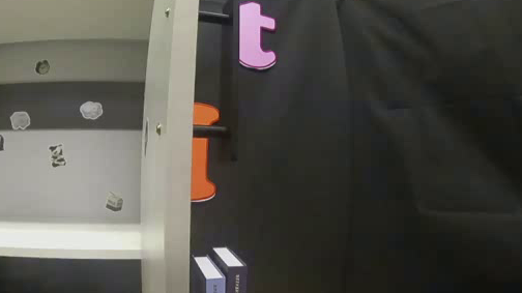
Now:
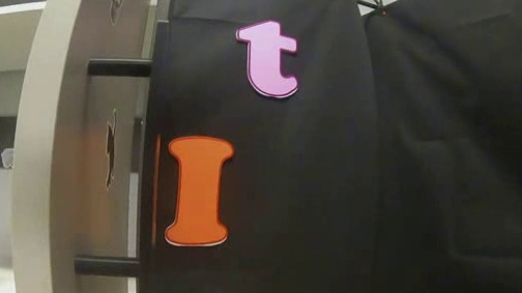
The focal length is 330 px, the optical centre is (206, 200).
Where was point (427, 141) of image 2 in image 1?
[394, 109]
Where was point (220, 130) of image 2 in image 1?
[206, 97]
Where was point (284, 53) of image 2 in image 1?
[264, 30]
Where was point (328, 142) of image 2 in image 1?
[304, 109]
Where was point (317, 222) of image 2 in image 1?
[296, 181]
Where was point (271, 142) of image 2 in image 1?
[253, 108]
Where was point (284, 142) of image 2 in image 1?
[264, 109]
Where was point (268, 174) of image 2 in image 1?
[251, 137]
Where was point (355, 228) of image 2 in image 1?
[331, 187]
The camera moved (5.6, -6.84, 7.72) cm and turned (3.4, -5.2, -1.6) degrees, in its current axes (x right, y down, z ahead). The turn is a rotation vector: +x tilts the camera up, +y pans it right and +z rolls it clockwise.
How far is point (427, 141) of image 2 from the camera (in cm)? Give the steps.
Match in image 1: (394, 109)
Lens distortion: too large to triangulate
Depth ≈ 77.2 cm
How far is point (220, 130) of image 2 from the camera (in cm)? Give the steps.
Match in image 1: (206, 97)
Lens distortion: too large to triangulate
Depth ≈ 82.3 cm
